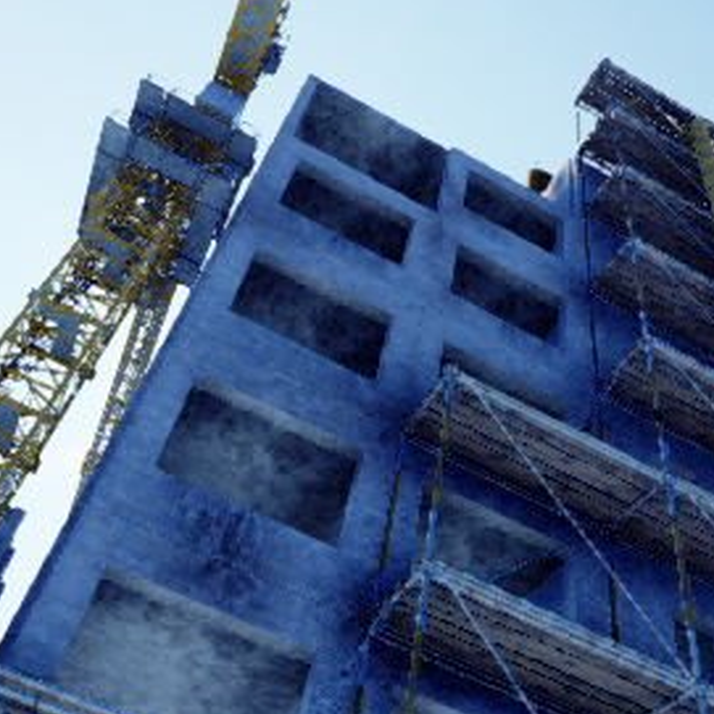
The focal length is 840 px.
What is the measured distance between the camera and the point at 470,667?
35.8 feet

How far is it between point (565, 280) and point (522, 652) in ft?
40.7

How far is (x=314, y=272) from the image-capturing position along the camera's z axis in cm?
1665

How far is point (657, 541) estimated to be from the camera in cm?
1454

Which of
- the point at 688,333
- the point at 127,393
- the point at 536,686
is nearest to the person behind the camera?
the point at 536,686

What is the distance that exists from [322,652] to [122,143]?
99.9 feet

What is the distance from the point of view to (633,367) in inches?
685

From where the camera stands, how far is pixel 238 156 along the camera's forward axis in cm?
4114

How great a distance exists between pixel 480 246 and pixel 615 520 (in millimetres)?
8281

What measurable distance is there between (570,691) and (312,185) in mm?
13312

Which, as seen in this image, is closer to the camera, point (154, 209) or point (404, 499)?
point (404, 499)

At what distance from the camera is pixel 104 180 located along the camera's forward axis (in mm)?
37690

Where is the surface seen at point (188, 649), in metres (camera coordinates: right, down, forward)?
(-2.44, 4.23, 11.52)

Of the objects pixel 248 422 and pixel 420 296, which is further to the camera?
pixel 420 296

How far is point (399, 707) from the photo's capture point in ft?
38.0

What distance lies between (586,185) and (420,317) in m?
11.5

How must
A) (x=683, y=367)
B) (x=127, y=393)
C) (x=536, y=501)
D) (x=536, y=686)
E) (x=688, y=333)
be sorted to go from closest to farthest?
1. (x=536, y=686)
2. (x=536, y=501)
3. (x=683, y=367)
4. (x=688, y=333)
5. (x=127, y=393)

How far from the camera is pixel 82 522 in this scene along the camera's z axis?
33.4ft

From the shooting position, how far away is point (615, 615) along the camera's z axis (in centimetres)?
1297

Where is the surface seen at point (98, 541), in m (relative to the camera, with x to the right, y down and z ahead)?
(-3.22, 2.31, 10.09)

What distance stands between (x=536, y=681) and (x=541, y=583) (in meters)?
4.64

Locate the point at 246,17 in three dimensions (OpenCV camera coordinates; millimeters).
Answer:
(-5695, -16448, 46008)
